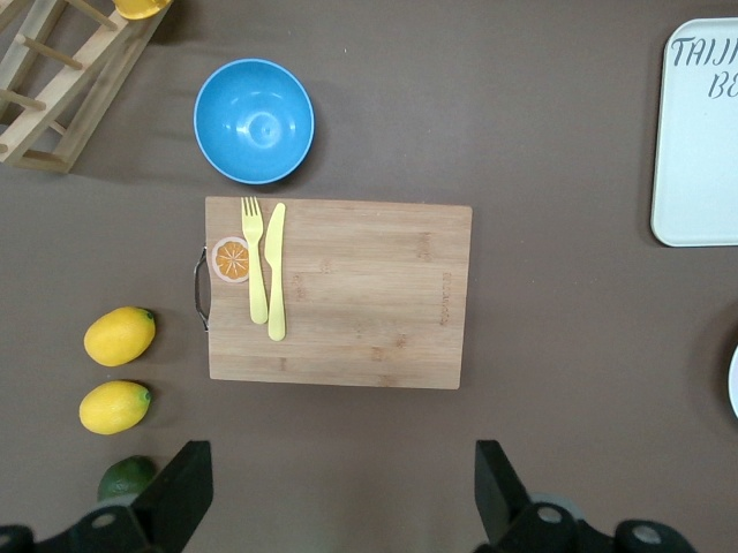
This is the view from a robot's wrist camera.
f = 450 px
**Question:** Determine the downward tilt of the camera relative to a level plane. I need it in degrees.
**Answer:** 82°.

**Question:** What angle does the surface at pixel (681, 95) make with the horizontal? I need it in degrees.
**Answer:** 1°.

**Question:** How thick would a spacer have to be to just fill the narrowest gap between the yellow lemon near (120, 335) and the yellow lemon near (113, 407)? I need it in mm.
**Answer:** 31 mm.

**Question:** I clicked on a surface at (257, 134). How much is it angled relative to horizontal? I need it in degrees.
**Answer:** 7°.

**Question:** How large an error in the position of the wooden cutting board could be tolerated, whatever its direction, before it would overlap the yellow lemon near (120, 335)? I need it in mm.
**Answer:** 64 mm.

